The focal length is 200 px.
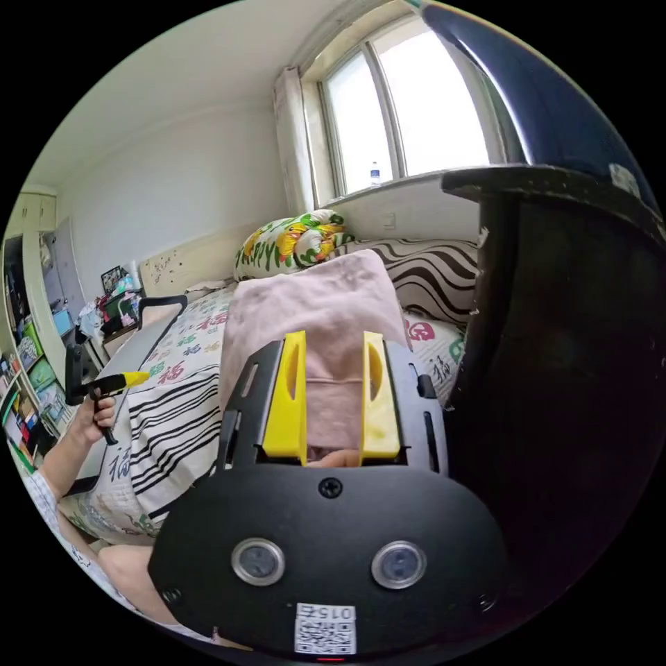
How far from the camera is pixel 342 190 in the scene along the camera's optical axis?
1586 mm

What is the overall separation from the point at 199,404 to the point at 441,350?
0.632 metres

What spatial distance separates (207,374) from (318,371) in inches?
17.53

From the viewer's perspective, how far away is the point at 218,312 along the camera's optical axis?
1.103 meters

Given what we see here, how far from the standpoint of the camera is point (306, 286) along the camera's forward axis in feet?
1.151

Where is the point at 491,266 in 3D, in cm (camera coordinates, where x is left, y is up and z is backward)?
(-17.3, 7.5, -16.1)

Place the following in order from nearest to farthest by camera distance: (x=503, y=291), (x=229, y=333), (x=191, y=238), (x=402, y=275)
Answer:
(x=503, y=291)
(x=229, y=333)
(x=402, y=275)
(x=191, y=238)

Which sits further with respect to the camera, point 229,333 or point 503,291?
point 229,333

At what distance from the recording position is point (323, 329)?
0.252m

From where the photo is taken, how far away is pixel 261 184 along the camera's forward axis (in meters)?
1.934

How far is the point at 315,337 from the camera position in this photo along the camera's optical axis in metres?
0.250

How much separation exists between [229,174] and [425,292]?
8.658ft

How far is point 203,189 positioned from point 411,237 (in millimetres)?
2432

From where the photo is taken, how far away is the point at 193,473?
234 mm

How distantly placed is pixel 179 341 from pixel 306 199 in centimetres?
159.8

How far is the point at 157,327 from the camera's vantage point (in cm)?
119.3

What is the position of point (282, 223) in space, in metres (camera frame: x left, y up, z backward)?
(0.360, 0.839, -1.287)

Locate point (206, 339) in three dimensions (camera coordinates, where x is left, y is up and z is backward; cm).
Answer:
(56.0, -1.3, -77.6)

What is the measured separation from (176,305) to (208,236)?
0.995m

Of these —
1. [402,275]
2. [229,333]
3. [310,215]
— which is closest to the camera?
[229,333]

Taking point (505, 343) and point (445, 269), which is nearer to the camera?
point (505, 343)

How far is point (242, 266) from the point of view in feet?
5.362
